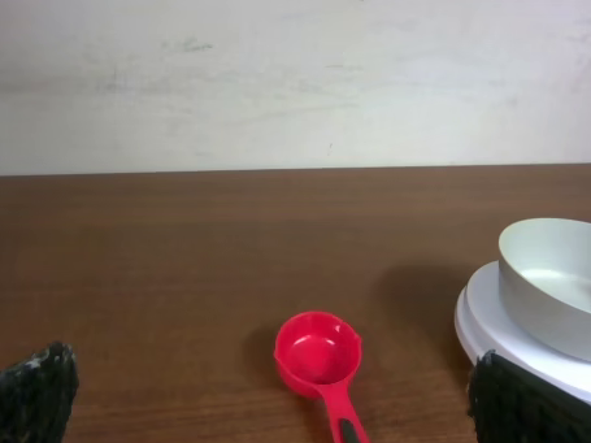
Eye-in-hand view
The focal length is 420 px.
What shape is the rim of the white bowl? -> The rim of the white bowl is round.
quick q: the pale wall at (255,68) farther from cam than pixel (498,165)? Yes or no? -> No.
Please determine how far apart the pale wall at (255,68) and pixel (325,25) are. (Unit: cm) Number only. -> 10.5
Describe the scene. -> A brown wooden surface stands in front of a pale, slightly marked wall. A red scoop with a handle lies near the middle, and a white bowl sits on a white round base at the right. Dark gripper tips show at the lower left and lower right edges.
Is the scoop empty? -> Yes, it looks empty.
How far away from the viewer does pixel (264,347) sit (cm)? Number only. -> 32.4
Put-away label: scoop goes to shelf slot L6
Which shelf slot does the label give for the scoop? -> Slot L6
